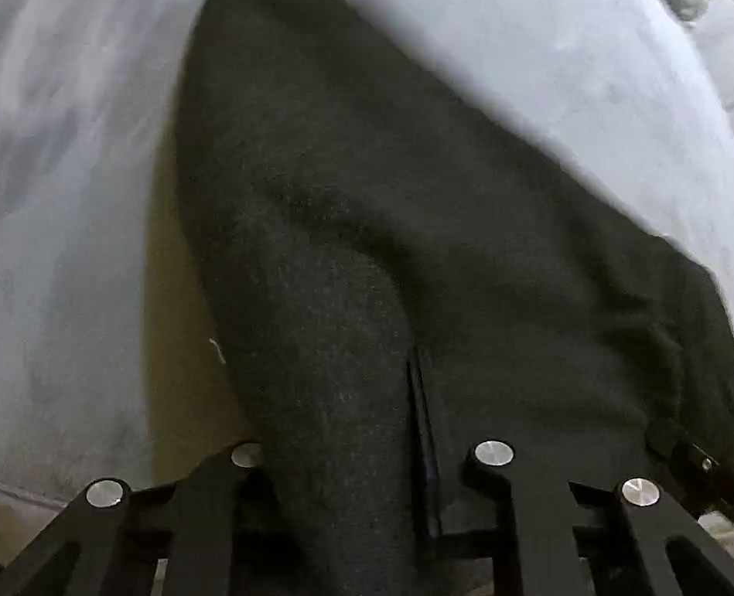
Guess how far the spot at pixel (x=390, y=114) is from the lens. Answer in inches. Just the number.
7.2
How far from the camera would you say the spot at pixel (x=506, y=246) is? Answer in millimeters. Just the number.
195
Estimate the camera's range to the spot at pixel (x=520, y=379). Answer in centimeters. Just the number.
18.2
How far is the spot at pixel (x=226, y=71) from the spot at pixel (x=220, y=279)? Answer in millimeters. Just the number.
81
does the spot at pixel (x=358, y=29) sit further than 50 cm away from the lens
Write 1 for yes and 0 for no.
0
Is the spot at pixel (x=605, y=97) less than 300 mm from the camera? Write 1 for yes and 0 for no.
0
